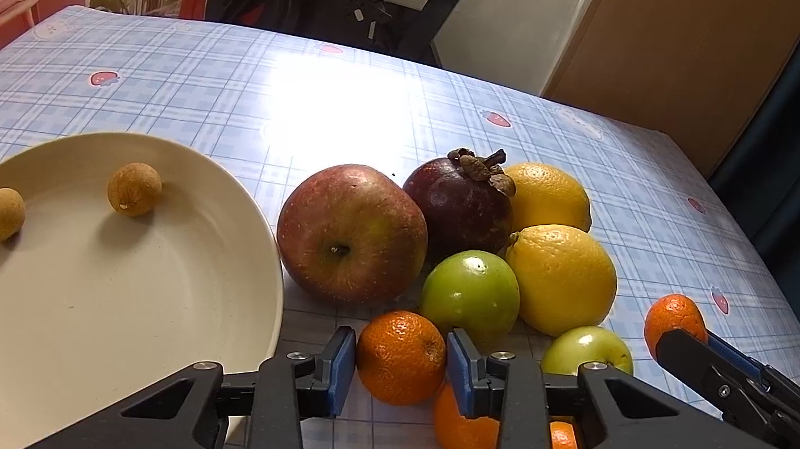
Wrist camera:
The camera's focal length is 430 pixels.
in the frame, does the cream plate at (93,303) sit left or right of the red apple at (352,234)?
Left.

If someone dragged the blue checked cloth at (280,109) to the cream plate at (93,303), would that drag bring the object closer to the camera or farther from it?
Closer.

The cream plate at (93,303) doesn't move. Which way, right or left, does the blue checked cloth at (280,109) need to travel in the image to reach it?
Left.

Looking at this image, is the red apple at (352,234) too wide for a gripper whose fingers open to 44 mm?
Yes.

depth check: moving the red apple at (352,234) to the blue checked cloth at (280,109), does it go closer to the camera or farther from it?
Farther.

